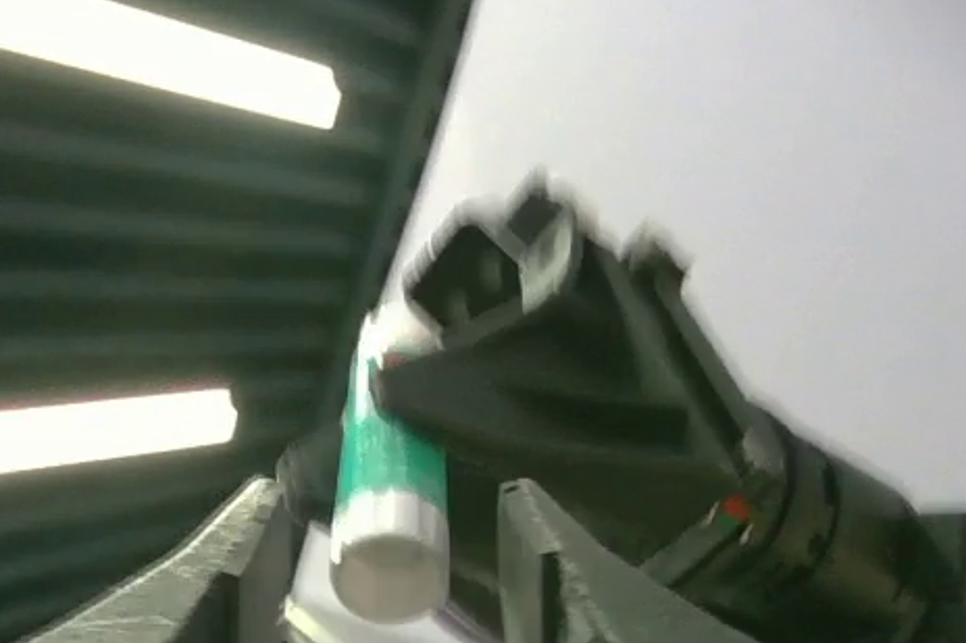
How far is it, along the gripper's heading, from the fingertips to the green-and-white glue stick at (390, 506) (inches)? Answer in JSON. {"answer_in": 0.3}
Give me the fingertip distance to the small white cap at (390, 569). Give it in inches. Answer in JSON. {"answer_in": 0.1}
